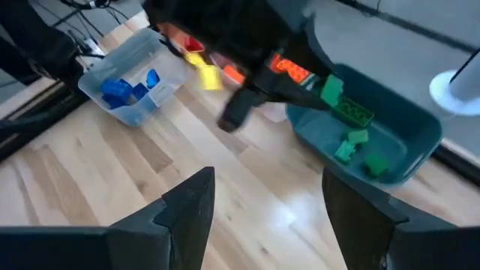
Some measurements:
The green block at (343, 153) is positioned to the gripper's right.
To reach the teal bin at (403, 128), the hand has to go right.
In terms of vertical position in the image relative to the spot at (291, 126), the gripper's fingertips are further down.
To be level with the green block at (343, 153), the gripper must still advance 26.1cm.
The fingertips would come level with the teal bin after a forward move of 28.5cm.
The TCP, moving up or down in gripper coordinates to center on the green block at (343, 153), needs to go 10.7cm down.
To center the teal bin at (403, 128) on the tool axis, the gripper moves 25.6cm right and 7.3cm down.
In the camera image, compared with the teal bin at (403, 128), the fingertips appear lower.
